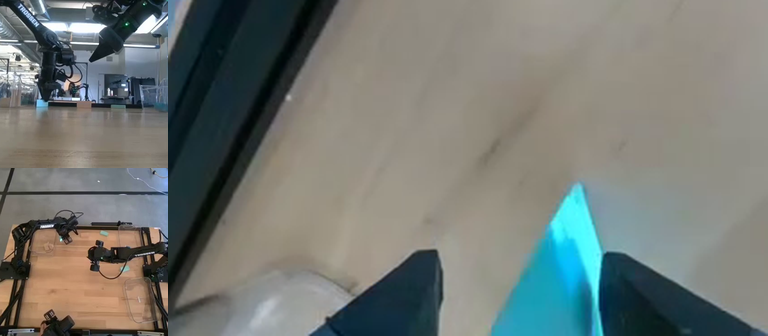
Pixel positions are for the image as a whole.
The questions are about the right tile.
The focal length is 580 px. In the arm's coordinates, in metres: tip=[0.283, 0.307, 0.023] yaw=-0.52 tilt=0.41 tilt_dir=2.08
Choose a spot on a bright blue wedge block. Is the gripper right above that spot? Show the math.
Bright blue wedge block: at (553, 327)
Where the gripper would land: (545, 254)
Error right in the image ≈ 0.002 m
Error up in the image ≈ -0.017 m
Image right, in the arm's axes = (cos(yaw), sin(yaw)) = (cos(-0.52), sin(-0.52)) = (0.868, -0.497)
Image up, in the arm's axes = (-sin(yaw), cos(yaw)) = (0.497, 0.868)
Move = error right * image right + error up * image up = 0.002 * (0.868, -0.497) + (-0.017) * (0.497, 0.868) = (-0.007, -0.016) m
Target = tip + move = (0.283, 0.307) + (-0.007, -0.016) = (0.276, 0.291) m
Length of the move = sqrt((-0.007)^2 + (-0.016)^2) = 0.017 m
Lined up (within 0.02 m)? 0.017 < 0.02, so yes
